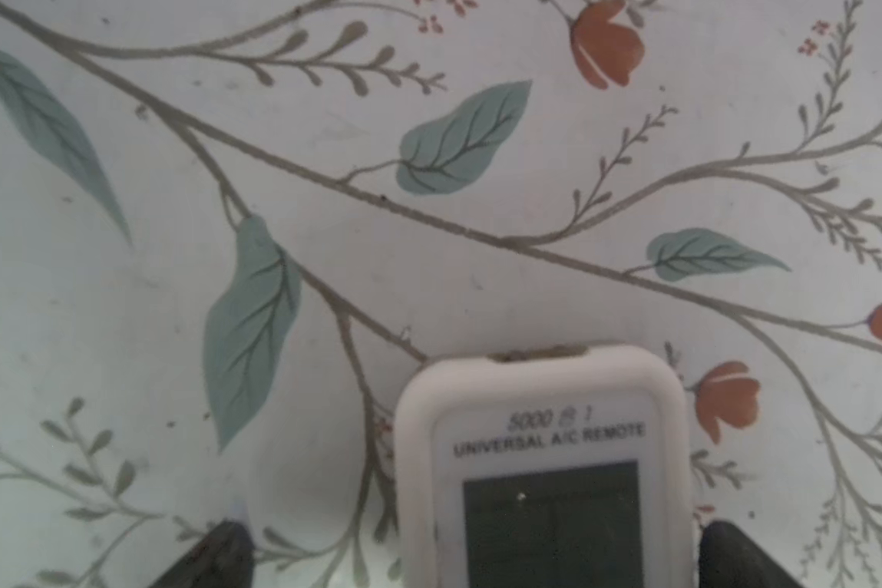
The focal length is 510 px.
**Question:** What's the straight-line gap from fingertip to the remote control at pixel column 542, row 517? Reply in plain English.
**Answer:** The fingertips are 0.7 inches from the remote control at pixel column 542, row 517.

